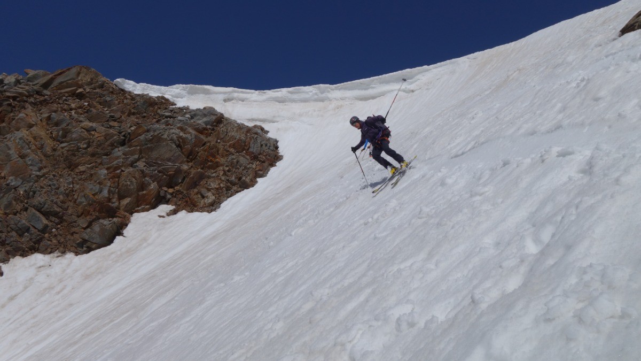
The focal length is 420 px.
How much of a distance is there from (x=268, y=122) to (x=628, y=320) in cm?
3053

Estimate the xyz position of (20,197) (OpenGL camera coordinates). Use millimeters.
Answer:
(-16071, -916, -22344)

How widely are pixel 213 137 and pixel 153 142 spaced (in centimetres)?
394

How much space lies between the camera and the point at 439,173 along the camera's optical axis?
7.90m

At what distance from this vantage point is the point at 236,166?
26375mm

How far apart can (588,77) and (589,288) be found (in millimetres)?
7447

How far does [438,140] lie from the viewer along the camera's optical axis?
11.3m

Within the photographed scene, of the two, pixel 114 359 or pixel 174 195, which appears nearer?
pixel 114 359

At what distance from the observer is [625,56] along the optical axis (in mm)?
8641

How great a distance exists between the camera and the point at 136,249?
20906 mm

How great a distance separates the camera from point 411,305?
13.3 feet

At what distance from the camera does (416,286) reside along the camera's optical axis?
14.1ft

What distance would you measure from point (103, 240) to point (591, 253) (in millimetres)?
22791

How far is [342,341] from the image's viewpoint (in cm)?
411

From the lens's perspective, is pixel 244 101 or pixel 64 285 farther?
pixel 244 101

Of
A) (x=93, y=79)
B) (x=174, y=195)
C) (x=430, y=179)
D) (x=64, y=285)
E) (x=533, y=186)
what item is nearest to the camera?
(x=533, y=186)

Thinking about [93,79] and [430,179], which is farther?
[93,79]

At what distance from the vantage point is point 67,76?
28.6 meters

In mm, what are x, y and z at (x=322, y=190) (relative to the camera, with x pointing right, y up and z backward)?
(66, -359, -14742)

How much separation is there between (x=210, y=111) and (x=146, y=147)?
550 cm

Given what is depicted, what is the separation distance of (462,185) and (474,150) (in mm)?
2459

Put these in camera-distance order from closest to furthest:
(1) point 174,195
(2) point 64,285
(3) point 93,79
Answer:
(2) point 64,285 < (1) point 174,195 < (3) point 93,79

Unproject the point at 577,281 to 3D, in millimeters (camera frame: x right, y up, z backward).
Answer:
(1842, -719, -2986)
